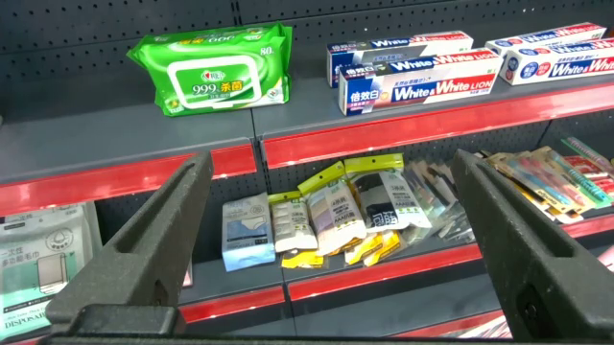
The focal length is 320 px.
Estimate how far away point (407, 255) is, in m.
0.710
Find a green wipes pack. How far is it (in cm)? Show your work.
Pixel: (216, 68)
Opposite edges: (151, 76), (287, 63)
Size in pixels = √((287 − 151)² + (76 − 63)²) = 137 px
Actual size ≈ 18.4 cm
Distance from the camera = focal length × actual size ÷ size in pixels = 320 × 18.4 ÷ 137 = 43.0 cm
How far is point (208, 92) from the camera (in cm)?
44.2
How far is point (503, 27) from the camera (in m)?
0.637
